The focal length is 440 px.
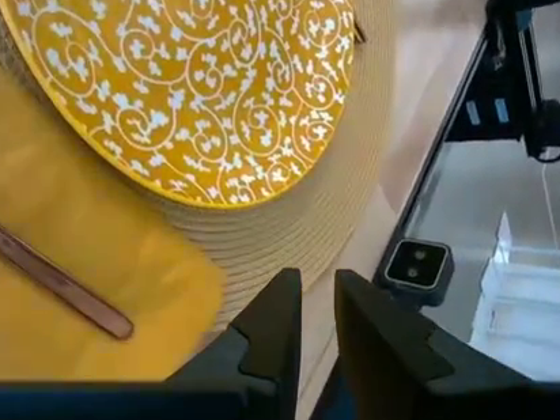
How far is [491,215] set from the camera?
11.174 ft

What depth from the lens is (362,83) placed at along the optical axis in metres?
0.34

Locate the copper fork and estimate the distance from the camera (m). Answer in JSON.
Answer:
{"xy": [37, 264], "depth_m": 0.164}

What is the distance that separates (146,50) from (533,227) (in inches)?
183.90

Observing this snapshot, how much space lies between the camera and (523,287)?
342.3cm

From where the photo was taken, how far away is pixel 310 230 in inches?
11.86

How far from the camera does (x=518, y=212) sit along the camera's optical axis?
12.717 feet

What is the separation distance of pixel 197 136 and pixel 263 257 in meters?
0.09

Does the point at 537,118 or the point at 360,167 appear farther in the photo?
the point at 537,118

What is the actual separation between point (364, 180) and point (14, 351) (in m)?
0.26

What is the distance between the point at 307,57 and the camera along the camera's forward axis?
0.27 m

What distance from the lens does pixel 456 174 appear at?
2857 millimetres

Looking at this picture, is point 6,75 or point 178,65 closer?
point 6,75

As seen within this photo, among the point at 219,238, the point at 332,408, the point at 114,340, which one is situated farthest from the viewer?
the point at 332,408

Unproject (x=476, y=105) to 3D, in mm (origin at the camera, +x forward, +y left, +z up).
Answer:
(741, -330, 176)

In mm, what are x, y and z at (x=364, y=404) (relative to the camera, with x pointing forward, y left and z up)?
(81, -16, -36)

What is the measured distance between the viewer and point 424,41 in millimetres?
434

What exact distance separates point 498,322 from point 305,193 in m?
3.40
